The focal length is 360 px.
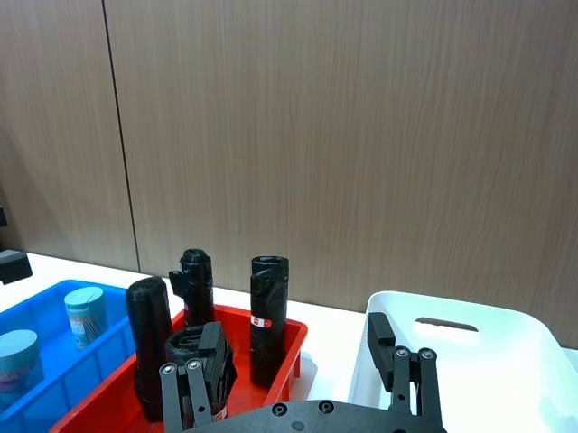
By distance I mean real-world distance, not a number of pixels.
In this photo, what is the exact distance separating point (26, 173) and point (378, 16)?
0.751 metres

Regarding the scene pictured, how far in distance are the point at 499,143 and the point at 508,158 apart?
2.4cm

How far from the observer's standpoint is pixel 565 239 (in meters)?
0.492

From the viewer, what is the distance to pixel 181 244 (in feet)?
2.270

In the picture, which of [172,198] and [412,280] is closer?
[412,280]

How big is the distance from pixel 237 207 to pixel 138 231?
9.03 inches

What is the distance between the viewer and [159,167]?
25.77 inches

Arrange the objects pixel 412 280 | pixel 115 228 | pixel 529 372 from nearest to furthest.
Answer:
pixel 529 372 → pixel 412 280 → pixel 115 228

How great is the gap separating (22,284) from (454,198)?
79.9cm

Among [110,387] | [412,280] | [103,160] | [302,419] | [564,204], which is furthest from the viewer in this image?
[103,160]

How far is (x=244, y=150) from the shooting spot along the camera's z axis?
596 millimetres

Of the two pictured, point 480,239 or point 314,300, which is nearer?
point 480,239

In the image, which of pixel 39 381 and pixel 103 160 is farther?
pixel 103 160

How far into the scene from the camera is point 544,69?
1.450ft

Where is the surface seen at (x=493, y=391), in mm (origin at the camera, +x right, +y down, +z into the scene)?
(252, 215, 431)

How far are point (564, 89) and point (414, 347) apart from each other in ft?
1.241

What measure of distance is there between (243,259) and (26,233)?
537mm

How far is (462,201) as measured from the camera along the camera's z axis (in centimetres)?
51.8

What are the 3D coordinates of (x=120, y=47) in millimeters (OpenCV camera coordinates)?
(-285, -291, 602)

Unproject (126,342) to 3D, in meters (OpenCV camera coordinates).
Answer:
(-0.215, 0.168, 0.473)

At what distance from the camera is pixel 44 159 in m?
0.722

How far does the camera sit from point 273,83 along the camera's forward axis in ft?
1.799

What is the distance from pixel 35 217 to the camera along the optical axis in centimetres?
78.2
